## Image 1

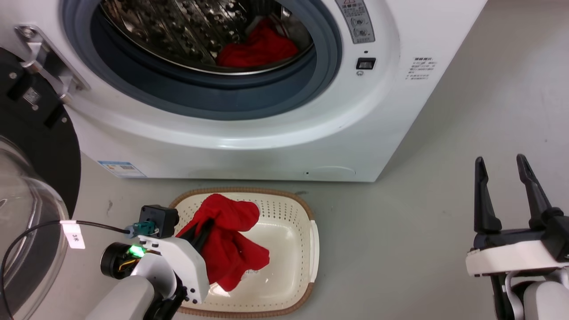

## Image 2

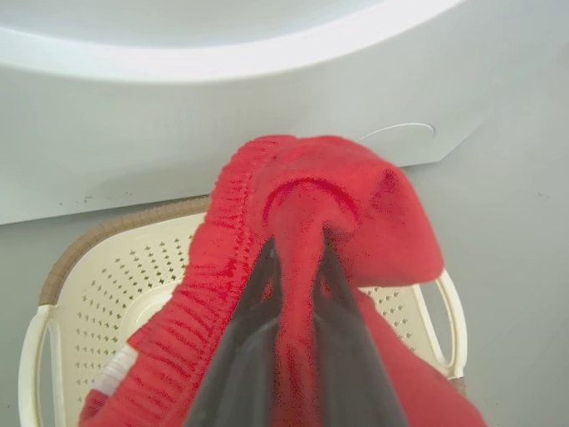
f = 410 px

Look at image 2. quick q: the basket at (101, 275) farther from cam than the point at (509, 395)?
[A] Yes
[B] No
B
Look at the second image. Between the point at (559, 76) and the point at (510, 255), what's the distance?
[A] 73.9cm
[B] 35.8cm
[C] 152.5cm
B
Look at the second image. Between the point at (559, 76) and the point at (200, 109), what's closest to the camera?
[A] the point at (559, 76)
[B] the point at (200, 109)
B
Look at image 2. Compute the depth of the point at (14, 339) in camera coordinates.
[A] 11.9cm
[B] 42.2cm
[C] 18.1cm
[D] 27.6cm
B
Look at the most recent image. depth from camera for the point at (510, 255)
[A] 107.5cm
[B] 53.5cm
B
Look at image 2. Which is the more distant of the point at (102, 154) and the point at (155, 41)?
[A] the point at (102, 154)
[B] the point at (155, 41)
A
